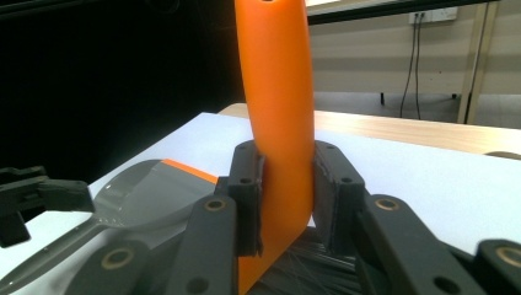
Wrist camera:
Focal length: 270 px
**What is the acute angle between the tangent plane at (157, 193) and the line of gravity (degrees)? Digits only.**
90

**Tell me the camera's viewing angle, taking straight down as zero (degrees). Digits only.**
58

